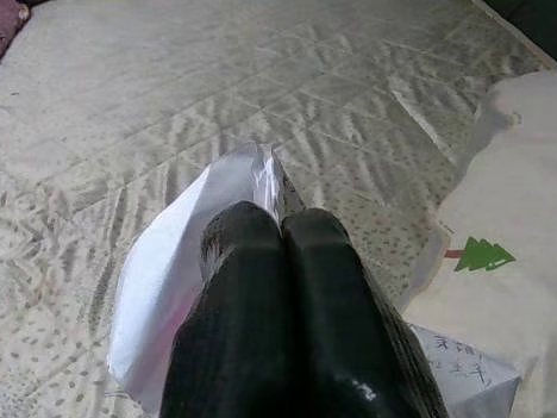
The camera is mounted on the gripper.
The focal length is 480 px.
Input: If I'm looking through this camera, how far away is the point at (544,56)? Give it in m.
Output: The camera is 0.962 m from the point at (544,56).
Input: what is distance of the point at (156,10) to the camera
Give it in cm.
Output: Looks like 116.0 cm.
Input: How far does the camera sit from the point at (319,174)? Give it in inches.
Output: Approximately 27.7 in.
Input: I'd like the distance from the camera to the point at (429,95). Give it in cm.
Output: 86.8 cm.
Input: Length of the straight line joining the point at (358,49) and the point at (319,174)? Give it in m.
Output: Around 0.413 m.
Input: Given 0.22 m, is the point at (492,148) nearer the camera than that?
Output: No.
